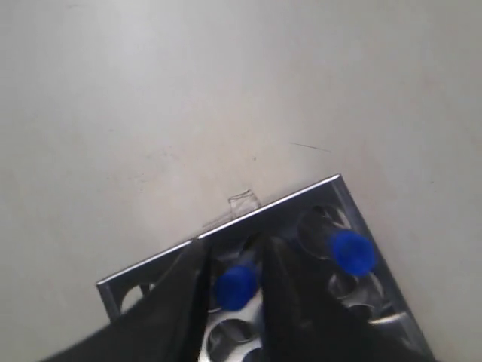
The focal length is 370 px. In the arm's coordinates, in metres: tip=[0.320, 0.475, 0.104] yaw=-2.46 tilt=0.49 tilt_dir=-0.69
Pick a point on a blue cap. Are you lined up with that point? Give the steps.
Blue cap: at (352, 250)
Where the gripper would land: (244, 255)
Gap right in the picture ≈ 0.034 m
Gap up in the picture ≈ 0.006 m
Picture right, in the arm's axes = (cos(yaw), sin(yaw)) = (cos(-2.46), sin(-2.46)) = (-0.777, -0.630)
Picture up, in the arm's axes = (-sin(yaw), cos(yaw)) = (0.630, -0.777)
Move = gap right · picture right + gap up · picture up = 0.034 · (-0.777, -0.630) + 0.006 · (0.630, -0.777) = (-0.023, -0.026) m
Goal = tip + move = (0.320, 0.475) + (-0.023, -0.026) = (0.297, 0.449) m
Length of the move = √((-0.023)² + (-0.026)²) = 0.035 m
Lined up (within 0.02 m)? 0.035 ≥ 0.02, so no
